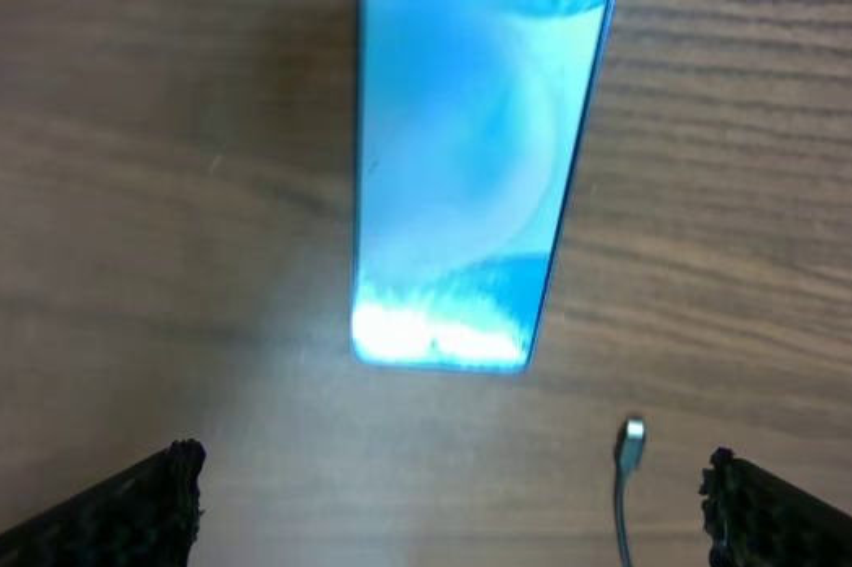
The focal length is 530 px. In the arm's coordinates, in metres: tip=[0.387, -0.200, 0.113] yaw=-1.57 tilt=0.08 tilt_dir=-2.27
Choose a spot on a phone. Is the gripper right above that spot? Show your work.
Phone: at (477, 65)
Spot straight below the gripper: (441, 236)
Gap right in the image ≈ 0.012 m
Gap up in the image ≈ 0.058 m
Image right, in the arm's axes = (cos(yaw), sin(yaw)) = (cos(-1.57), sin(-1.57)) = (0.001, -1.000)
Image up, in the arm's axes = (-sin(yaw), cos(yaw)) = (1.000, 0.001)
Move = gap right * image right + gap up * image up = 0.012 * (0.001, -1.000) + 0.058 * (1.000, 0.001) = (0.058, -0.012) m
New position = tip + move = (0.387, -0.200) + (0.058, -0.012) = (0.445, -0.212) m
Distance to move = sqrt(0.058^2 + (-0.012)^2) = 0.059 m
Lined up (within 0.02 m)? 0.059 >= 0.02, so no
